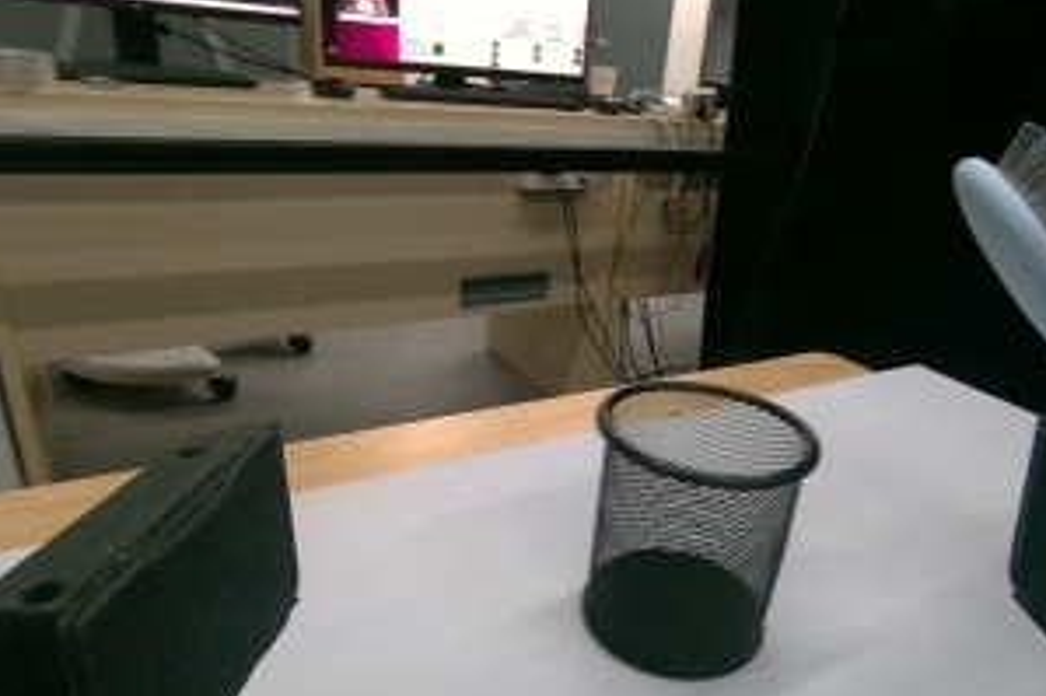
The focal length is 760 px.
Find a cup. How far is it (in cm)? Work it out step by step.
Location: (711, 449)
Opposite edges: (686, 675), (712, 385)
Size in the image = sqrt((712 - 686)^2 + (675 - 385)^2) = 291 px
True size: about 12.5 cm
Distance from the camera = focal length * true size / size in the image = 760 * 12.5 / 291 = 32.6 cm
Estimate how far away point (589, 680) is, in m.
0.308
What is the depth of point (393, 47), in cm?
163.2
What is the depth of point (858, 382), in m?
0.640
